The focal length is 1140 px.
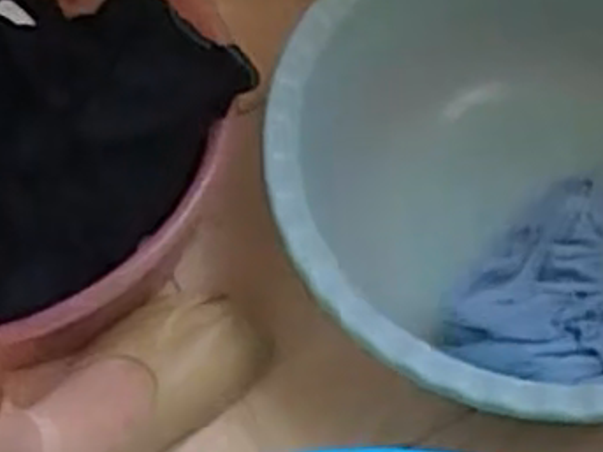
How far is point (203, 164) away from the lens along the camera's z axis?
0.718 meters

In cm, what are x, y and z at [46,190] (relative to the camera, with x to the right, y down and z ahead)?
(-14.6, -1.9, 70.6)

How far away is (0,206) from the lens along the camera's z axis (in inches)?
27.85

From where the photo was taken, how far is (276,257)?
2.685 ft

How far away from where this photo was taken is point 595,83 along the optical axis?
0.845 metres

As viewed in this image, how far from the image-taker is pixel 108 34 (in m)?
0.750

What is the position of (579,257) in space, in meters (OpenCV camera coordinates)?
(0.181, 0.020, 0.725)

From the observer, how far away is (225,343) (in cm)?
78.3

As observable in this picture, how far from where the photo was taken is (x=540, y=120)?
0.877 metres

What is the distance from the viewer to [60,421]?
0.717m

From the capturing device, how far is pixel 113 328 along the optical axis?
79.5cm
